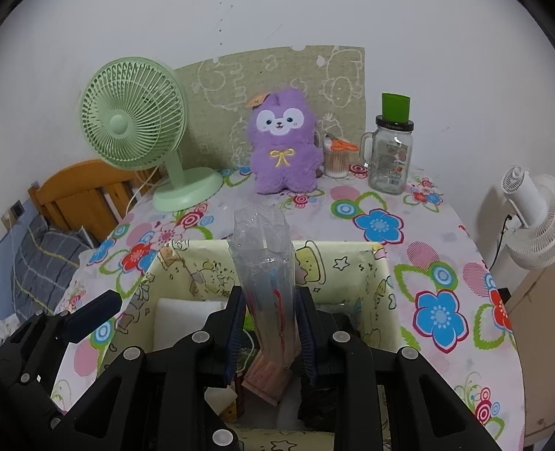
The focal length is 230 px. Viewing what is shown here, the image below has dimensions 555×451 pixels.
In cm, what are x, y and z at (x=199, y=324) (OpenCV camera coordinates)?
(-5.3, 6.7, 13.8)

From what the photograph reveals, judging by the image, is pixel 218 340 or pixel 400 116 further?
pixel 400 116

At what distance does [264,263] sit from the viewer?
77 mm

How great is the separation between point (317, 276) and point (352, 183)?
30.1 centimetres

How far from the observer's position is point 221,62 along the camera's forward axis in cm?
39.9

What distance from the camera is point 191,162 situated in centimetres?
56.7

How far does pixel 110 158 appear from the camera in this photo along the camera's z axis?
1.059 feet

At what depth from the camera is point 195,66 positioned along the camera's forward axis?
1.328 ft

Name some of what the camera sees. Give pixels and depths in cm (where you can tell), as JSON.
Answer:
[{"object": "clear plastic packet", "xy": [264, 264]}, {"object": "purple plush", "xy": [284, 145], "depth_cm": 39.3}]

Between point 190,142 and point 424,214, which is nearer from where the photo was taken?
point 424,214

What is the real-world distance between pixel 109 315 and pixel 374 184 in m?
0.44

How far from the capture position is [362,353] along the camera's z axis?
0.06 m

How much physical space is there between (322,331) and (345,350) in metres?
0.01

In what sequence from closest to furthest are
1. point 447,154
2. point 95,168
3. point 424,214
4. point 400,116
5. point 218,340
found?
point 218,340
point 400,116
point 424,214
point 447,154
point 95,168

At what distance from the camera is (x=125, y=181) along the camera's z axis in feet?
1.98

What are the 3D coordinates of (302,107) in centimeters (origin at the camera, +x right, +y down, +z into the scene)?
(5.0, -23.3, 40.5)

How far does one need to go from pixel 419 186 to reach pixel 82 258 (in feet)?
3.06

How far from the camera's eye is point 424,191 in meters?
0.40
